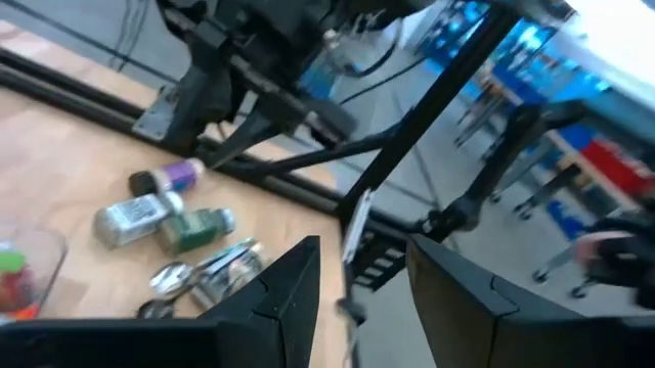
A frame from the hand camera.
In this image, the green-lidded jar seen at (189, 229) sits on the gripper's left.
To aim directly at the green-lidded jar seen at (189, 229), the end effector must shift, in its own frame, down.
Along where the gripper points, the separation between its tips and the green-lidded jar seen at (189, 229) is 13 in.
